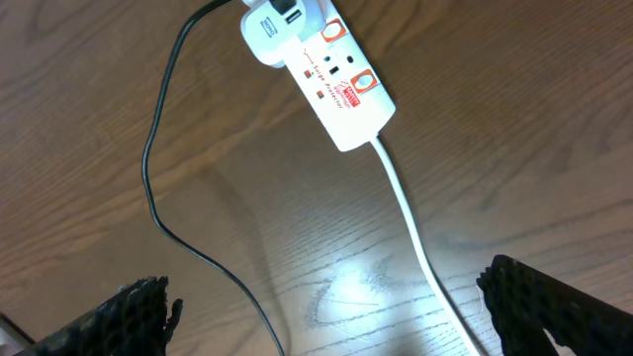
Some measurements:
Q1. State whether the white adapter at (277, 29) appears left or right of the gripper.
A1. Left

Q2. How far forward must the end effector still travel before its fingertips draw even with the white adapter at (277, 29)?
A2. 21.6 centimetres

